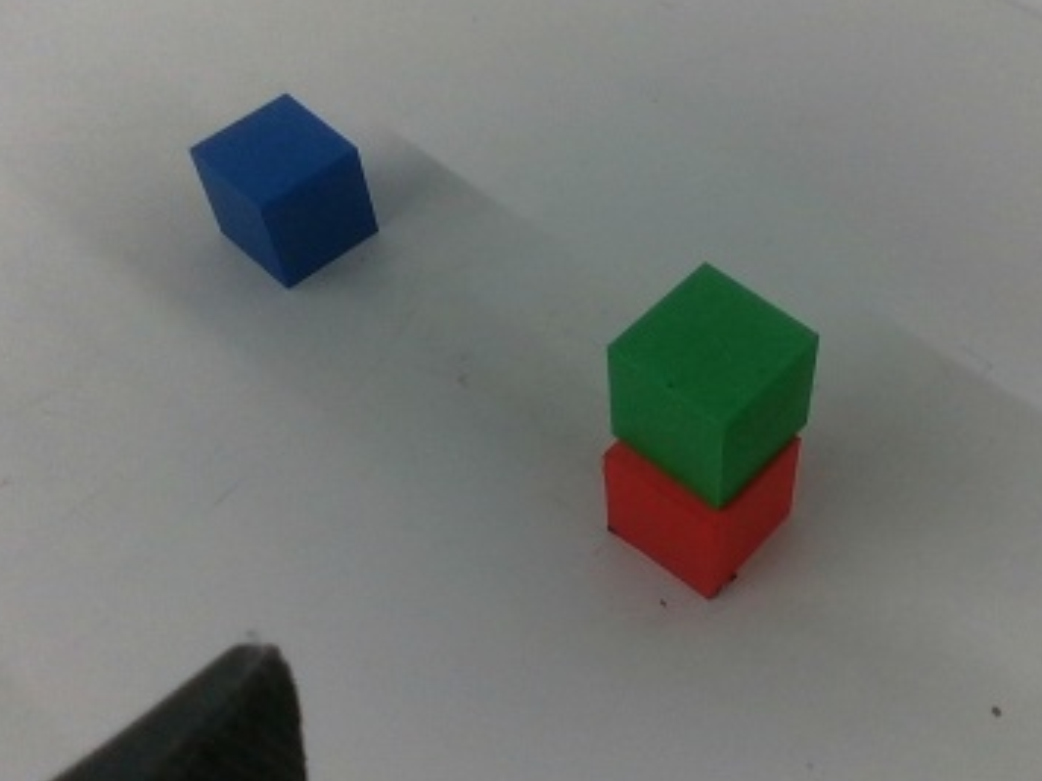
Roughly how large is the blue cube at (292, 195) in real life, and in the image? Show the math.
Actual size ≈ 6.9 cm
Edges: (243, 118), (333, 259)
Size in pixels = √((333 - 243)² + (259 - 118)²) = 167 px
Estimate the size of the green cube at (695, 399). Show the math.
Actual size ≈ 6.6 cm
Edges: (650, 460), (768, 303)
Size in pixels = √((768 - 650)² + (460 - 303)²) = 196 px
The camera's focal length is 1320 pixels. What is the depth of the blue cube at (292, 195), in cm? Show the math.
Distance from the camera = focal length × actual size / size in pixels = 1320 × 6.9 / 167 = 54.5 cm
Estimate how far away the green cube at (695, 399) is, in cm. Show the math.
Distance from the camera = focal length × actual size / size in pixels = 1320 × 6.6 / 196 = 44.4 cm
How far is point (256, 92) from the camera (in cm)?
64.7
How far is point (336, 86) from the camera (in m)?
0.649
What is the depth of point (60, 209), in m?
0.602
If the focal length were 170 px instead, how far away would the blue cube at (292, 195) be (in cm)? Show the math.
Distance from the camera = focal length × actual size / size in pixels = 170 × 6.9 / 167 = 7.0 cm
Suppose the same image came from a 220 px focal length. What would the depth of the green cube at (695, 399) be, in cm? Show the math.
Distance from the camera = focal length × actual size / size in pixels = 220 × 6.6 / 196 = 7.4 cm
